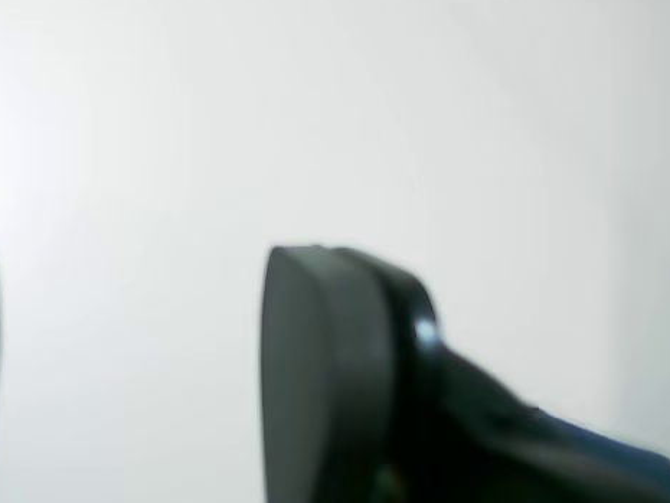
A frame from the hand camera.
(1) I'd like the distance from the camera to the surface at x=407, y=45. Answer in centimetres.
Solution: It's about 28.6 cm away.
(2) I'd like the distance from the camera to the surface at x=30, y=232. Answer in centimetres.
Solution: It's about 19.1 cm away.
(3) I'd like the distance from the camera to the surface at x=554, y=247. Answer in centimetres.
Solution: It's about 28.4 cm away.
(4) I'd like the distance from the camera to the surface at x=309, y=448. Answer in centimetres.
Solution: It's about 8.9 cm away.
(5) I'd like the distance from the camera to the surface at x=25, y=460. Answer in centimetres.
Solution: It's about 16.9 cm away.
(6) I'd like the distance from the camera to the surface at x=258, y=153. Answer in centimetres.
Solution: It's about 23.7 cm away.
